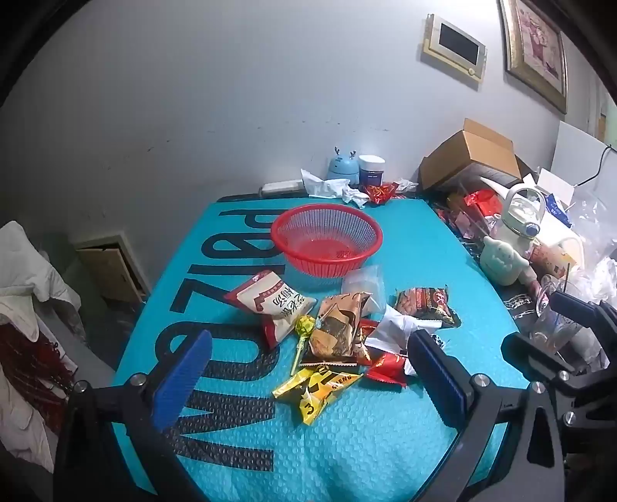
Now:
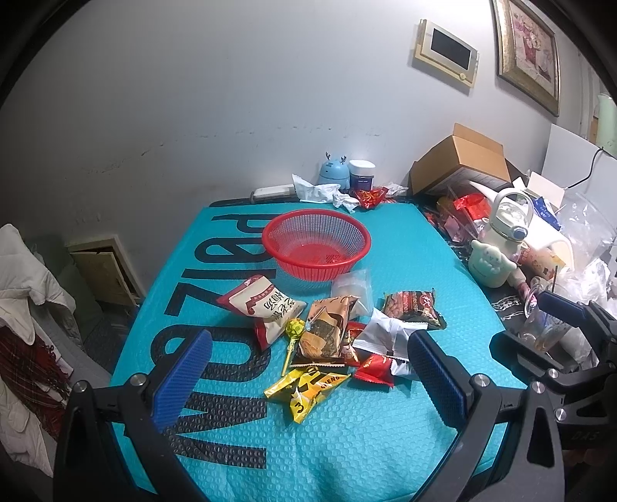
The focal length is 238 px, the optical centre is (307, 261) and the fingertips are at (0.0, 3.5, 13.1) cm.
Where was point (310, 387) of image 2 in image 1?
[321, 387]
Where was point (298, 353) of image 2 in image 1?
[308, 351]
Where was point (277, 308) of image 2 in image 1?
[286, 305]
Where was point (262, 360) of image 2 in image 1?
[270, 358]
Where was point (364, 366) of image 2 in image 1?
[376, 365]
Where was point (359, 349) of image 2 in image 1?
[371, 348]
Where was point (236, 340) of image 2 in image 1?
[243, 338]
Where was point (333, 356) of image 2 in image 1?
[345, 354]
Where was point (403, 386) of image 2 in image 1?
[415, 386]
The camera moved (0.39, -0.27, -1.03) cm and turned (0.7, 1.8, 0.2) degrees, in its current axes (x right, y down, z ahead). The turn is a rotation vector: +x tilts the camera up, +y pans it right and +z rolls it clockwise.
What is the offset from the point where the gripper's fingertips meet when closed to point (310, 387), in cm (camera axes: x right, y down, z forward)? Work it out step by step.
Same point in image 1: (321, 387)
Lens distortion: too large to triangulate
Estimated depth ≈ 21.2 cm
Right of the camera ≈ 0.3 cm
Down from the camera ≈ 12.5 cm
From the fingertips = (right, down, depth) − fingertips = (0.3, 12.5, 21.2) − (0.0, 3.5, 13.1) = (0.3, 9.0, 8.1) cm
Between the fingers? no
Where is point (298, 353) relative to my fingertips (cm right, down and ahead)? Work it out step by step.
Same point in image 1: (308, 351)
Lens distortion: small
Corrected for the turn = (308, 351) rotated by (-0.7, -1.8, -0.2) degrees = (301, 354)
Shift in x = 301 − 298 = 3 px, too small to triangulate
Estimated depth ≈ 26.3 cm
Right of the camera ≈ -1.1 cm
Down from the camera ≈ 10.8 cm
From the fingertips = (right, down, depth) − fingertips = (-1.1, 10.8, 26.3) − (0.0, 3.5, 13.1) = (-1.1, 7.3, 13.2) cm
Between the fingers? no
